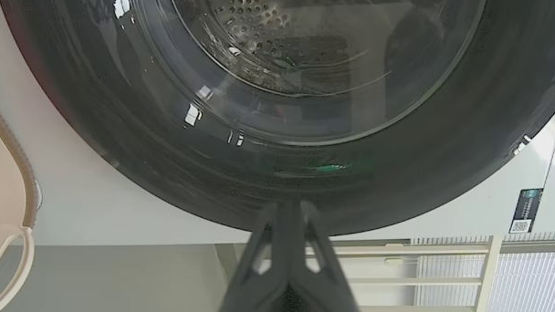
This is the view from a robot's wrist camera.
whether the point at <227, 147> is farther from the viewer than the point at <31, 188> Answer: No.
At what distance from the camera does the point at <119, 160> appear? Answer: About 43.1 centimetres.
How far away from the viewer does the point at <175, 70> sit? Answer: About 44.3 centimetres.
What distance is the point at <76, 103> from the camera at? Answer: About 40.1 centimetres.
